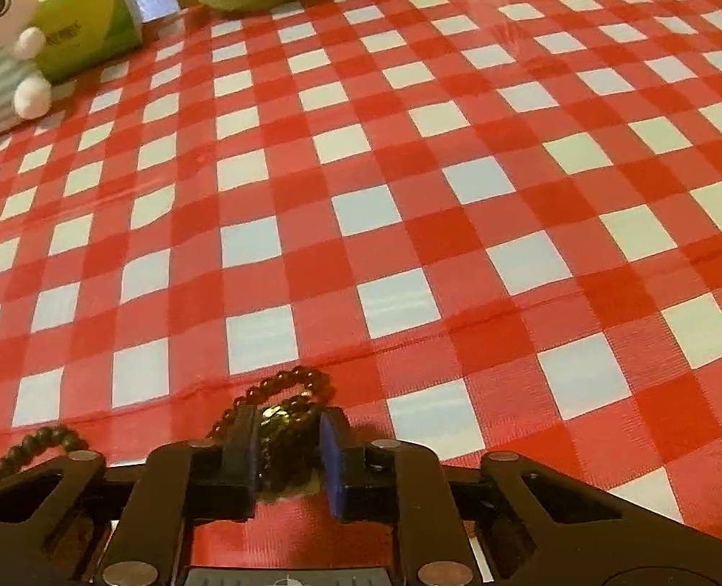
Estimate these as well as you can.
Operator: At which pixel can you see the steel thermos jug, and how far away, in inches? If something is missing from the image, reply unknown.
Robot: unknown
Operator: Distance, the spot at pixel (152, 221) to the checked cloth at pixel (432, 197), in inches? Leave out the unit. If something is missing from the image, reply unknown.
Robot: 5.7
